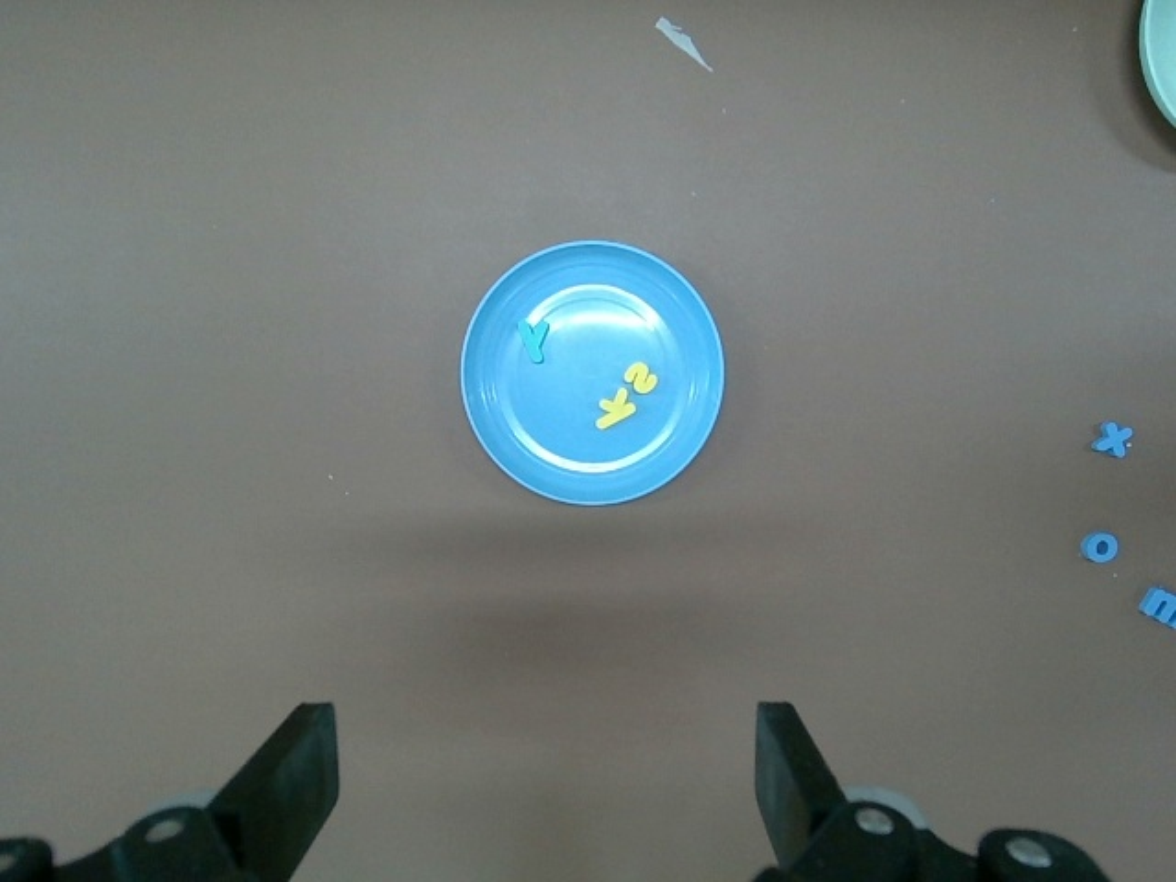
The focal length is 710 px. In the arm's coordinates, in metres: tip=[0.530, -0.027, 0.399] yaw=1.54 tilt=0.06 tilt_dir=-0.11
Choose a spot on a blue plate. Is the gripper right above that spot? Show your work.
Blue plate: pixel (552, 462)
Spot straight below the gripper: (583, 453)
Offset right in the picture ≈ -0.025 m
Offset up in the picture ≈ -0.006 m
Picture right, in the arm's axes = (cos(yaw), sin(yaw)) = (cos(1.54), sin(1.54)) = (0.031, 1.000)
Picture up, in the arm's axes = (-sin(yaw), cos(yaw)) = (-1.000, 0.031)
Move = offset right × picture right + offset up × picture up = -0.025 × (0.031, 1.000) + (-0.006) × (-1.000, 0.031) = (0.005, -0.025) m
Target = tip + move = (0.530, -0.027) + (0.005, -0.025) = (0.535, -0.052) m
Length of the move = √(0.005² + (-0.025)²) = 0.025 m
Lined up (within 0.02 m)? 0.025 ≥ 0.02, so no
